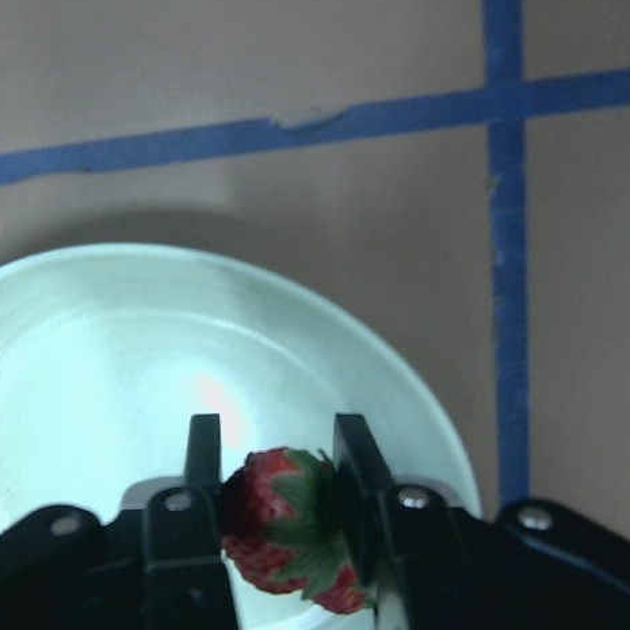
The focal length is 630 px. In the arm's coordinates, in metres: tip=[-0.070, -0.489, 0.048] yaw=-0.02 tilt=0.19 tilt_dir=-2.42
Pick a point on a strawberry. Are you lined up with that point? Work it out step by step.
Strawberry: at (282, 535)
Going straight down, the gripper lands at: (279, 456)
Offset right in the picture: about 0.002 m
Offset up in the picture: about -0.003 m
Picture right, in the arm's axes = (cos(yaw), sin(yaw)) = (cos(-0.02), sin(-0.02)) = (1.000, -0.020)
Picture up, in the arm's axes = (-sin(yaw), cos(yaw)) = (0.020, 1.000)
Move = offset right * picture right + offset up * picture up = 0.002 * (1.000, -0.020) + (-0.003) * (0.020, 1.000) = (0.002, -0.003) m
Target = tip + move = (-0.070, -0.489) + (0.002, -0.003) = (-0.068, -0.492) m
Length of the move = sqrt(0.002^2 + (-0.003)^2) = 0.004 m
Lined up (within 0.02 m)? 0.004 < 0.02, so yes
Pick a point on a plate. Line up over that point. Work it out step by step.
Plate: at (50, 385)
Going straight down, the gripper lands at: (279, 456)
Offset right in the picture: about -0.082 m
Offset up in the picture: about -0.007 m, ignoring height (the point only appears above the landing spot because of the viewpoint)
Picture right, in the arm's axes = (cos(yaw), sin(yaw)) = (cos(-0.02), sin(-0.02)) = (1.000, -0.020)
Picture up, in the arm's axes = (-sin(yaw), cos(yaw)) = (0.020, 1.000)
Move = offset right * picture right + offset up * picture up = -0.082 * (1.000, -0.020) + (-0.007) * (0.020, 1.000) = (-0.082, -0.005) m
Target = tip + move = (-0.070, -0.489) + (-0.082, -0.005) = (-0.152, -0.494) m
Length of the move = sqrt((-0.082)^2 + (-0.005)^2) = 0.082 m
Lined up before moving (within 0.02 m)? 0.082 >= 0.02, so no
